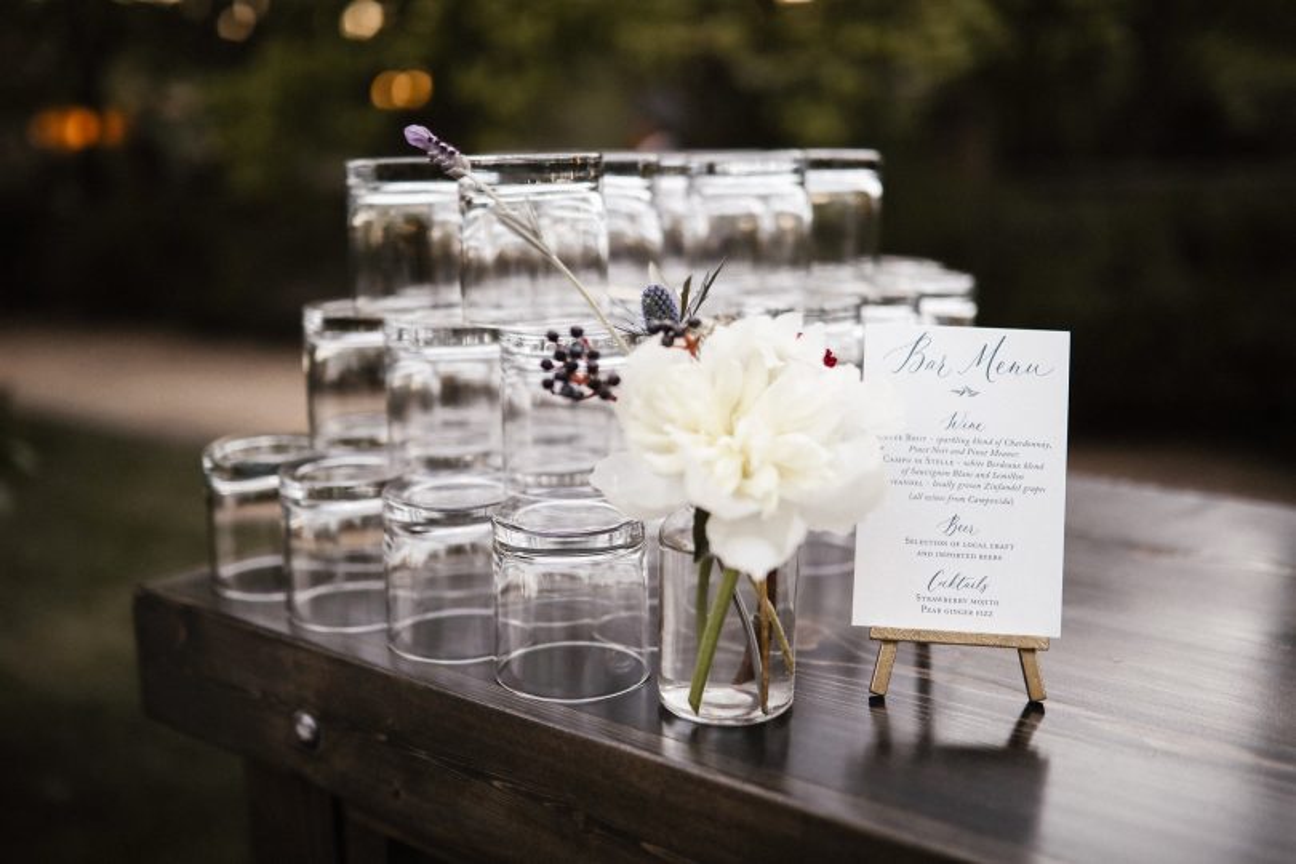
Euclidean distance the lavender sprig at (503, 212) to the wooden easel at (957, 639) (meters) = 0.353
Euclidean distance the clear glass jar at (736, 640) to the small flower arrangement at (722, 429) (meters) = 0.213
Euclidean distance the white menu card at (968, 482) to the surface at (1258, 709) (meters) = 0.213
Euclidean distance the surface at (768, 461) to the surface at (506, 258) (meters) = 0.403
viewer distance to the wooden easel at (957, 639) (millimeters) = 1113
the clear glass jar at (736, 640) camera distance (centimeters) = 116.0
